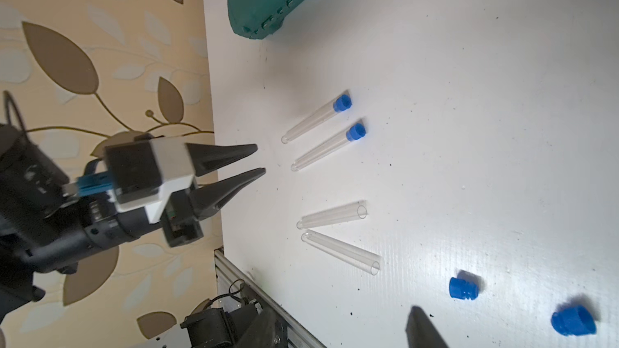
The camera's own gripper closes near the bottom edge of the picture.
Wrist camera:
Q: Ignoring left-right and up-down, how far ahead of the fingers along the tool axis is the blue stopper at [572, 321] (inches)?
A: About 2.3 in along the axis.
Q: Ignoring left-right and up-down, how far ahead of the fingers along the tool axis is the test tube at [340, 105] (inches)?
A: About 10.1 in along the axis.
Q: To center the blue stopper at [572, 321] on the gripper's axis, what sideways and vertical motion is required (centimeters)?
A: Go 15.5 cm to the right and 7.7 cm down.
